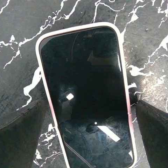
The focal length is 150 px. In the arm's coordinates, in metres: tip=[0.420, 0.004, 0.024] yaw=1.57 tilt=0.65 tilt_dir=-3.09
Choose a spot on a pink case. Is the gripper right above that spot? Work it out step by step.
Pink case: at (87, 91)
Spot straight below the gripper: (90, 103)
Gap right in the image ≈ -0.003 m
Gap up in the image ≈ 0.014 m
Image right, in the arm's axes = (cos(yaw), sin(yaw)) = (cos(1.57), sin(1.57)) = (0.001, 1.000)
Image up, in the arm's axes = (-sin(yaw), cos(yaw)) = (-1.000, 0.001)
Move = gap right × image right + gap up × image up = -0.003 × (0.001, 1.000) + 0.014 × (-1.000, 0.001) = (-0.014, -0.003) m
Target = tip + move = (0.420, 0.004) + (-0.014, -0.003) = (0.406, 0.001) m
Distance to move = √((-0.014)² + (-0.003)²) = 0.014 m
Lined up (within 0.02 m)? 0.014 < 0.02, so yes
